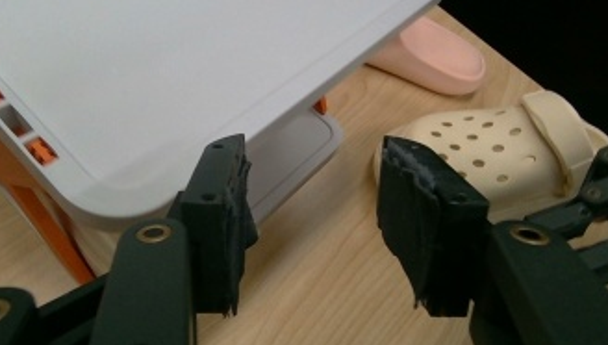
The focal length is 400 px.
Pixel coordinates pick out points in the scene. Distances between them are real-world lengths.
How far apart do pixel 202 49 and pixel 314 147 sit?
20.5 cm

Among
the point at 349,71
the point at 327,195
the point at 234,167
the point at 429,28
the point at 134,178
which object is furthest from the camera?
the point at 429,28

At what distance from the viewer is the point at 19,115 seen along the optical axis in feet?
0.374

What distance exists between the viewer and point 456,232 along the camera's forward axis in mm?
77

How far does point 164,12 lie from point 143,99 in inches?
1.83

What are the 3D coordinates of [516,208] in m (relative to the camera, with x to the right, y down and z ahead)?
(0.180, 0.031, 0.356)

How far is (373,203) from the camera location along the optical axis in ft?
1.156

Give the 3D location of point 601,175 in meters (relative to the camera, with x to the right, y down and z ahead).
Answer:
(0.144, 0.001, 0.205)

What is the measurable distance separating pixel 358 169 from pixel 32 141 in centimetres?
28.6

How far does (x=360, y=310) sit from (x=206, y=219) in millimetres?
250

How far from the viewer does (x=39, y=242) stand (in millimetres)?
251

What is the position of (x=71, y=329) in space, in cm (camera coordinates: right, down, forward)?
(-3.8, 2.6, 6.4)

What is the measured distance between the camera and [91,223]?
0.360ft

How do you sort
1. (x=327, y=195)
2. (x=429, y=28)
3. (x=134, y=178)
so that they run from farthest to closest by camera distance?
(x=429, y=28) → (x=327, y=195) → (x=134, y=178)

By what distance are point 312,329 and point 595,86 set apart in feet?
1.959

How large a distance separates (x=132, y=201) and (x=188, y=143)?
0.086 feet

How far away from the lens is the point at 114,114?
4.91 inches

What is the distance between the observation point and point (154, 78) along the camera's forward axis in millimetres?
138

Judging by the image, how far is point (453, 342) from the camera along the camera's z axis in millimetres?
311

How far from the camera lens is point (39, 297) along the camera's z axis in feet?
0.773

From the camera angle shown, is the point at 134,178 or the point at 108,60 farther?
the point at 108,60

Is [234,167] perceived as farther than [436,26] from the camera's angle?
No

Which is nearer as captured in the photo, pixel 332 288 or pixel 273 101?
pixel 273 101
